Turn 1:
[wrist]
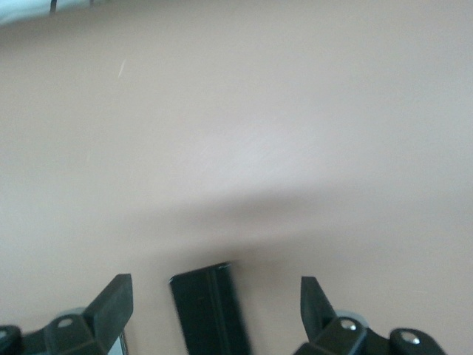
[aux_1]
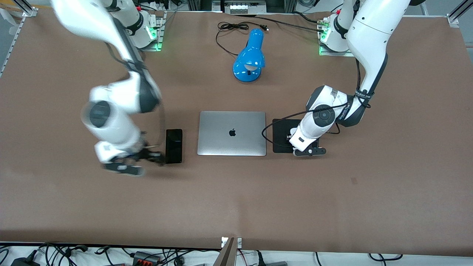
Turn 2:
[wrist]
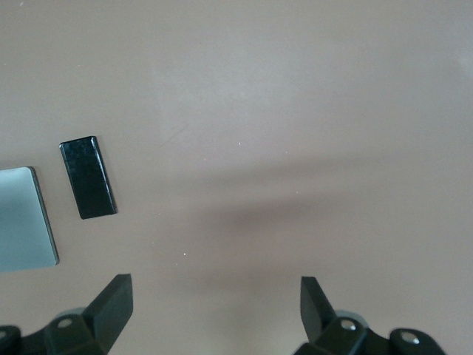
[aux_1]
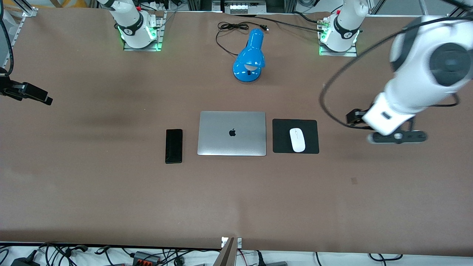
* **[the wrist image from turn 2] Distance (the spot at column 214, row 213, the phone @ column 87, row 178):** 25.9 cm
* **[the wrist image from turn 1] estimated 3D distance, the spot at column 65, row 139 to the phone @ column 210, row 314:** 26.8 cm
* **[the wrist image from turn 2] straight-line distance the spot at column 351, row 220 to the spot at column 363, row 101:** 22.6 cm
